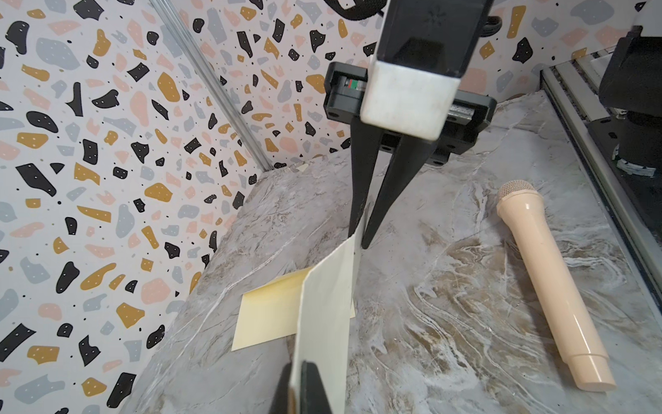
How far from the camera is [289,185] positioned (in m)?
0.752

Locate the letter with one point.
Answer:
(327,305)

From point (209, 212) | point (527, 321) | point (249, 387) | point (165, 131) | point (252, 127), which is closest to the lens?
point (527, 321)

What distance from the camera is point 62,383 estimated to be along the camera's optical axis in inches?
15.83

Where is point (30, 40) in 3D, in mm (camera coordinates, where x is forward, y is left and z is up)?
(443, 519, 269)

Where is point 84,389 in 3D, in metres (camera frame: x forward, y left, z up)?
(0.426, 0.431, -0.298)

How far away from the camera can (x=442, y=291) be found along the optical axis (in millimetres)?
374

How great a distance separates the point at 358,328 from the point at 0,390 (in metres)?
0.528

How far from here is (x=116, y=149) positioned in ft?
1.759

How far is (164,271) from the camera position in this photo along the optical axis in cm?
58.6

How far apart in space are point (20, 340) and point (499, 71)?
3.256ft

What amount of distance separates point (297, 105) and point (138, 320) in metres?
0.627

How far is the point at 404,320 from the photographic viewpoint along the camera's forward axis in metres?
0.366

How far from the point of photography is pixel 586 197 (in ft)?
1.287

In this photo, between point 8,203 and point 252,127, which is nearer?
point 8,203

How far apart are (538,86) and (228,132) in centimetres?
76.8

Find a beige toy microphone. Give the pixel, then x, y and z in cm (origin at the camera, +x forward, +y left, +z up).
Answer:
(548, 289), at (30.1, -21.7, -7.8)

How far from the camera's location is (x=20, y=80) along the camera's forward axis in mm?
422

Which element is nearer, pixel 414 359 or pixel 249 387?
pixel 414 359
